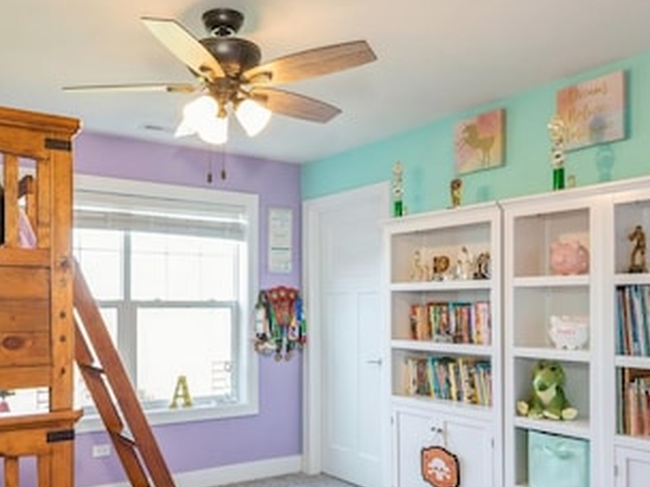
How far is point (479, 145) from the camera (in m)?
3.410
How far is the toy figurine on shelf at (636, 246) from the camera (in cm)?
261.3
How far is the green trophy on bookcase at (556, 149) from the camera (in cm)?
286.5
